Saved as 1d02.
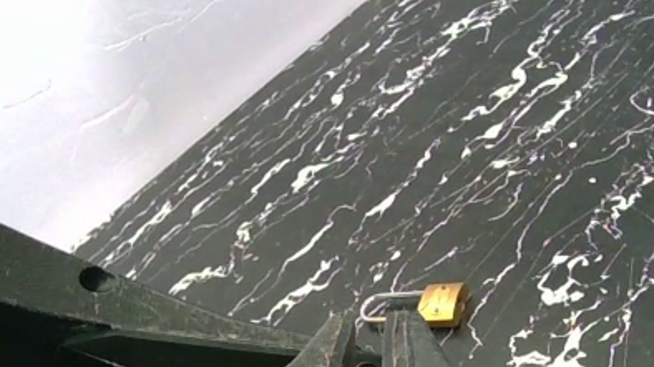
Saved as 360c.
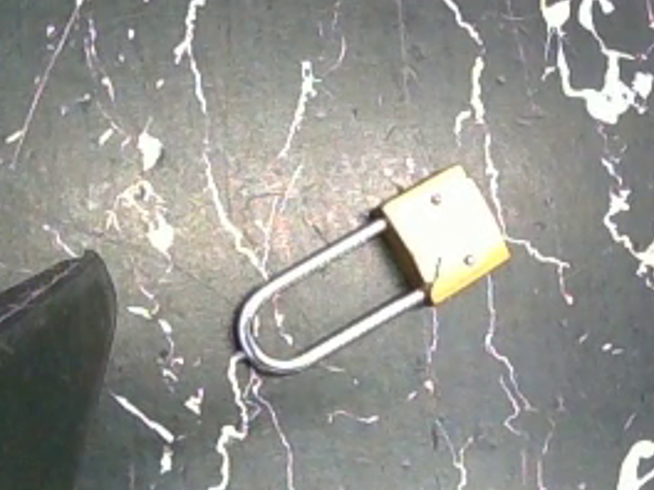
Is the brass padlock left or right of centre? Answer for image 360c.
right

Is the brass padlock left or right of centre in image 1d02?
right

